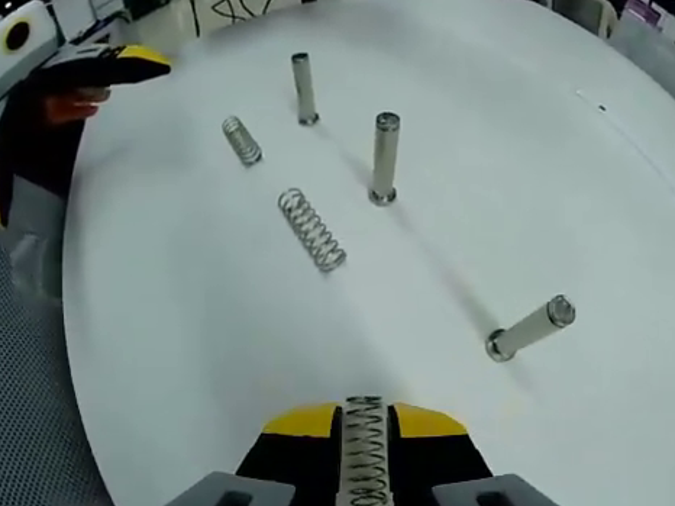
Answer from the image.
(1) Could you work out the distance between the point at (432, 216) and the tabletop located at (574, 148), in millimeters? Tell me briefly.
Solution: The estimated distance from the tabletop located at (574, 148) to the point at (432, 216) is 174 millimeters.
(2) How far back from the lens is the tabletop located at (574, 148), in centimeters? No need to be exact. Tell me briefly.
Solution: The tabletop located at (574, 148) lies at roughly 20 centimeters from the camera.
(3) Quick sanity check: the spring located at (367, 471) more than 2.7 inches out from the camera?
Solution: Yep
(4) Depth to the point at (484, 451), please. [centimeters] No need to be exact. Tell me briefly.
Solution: Looking through the camera, the point at (484, 451) is about 11 centimeters away.
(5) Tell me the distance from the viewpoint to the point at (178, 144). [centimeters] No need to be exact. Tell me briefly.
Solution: From the viewpoint of this photo, the point at (178, 144) is 23 centimeters away.
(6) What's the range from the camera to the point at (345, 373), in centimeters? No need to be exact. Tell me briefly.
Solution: In camera coordinates, the point at (345, 373) has a depth of 13 centimeters.
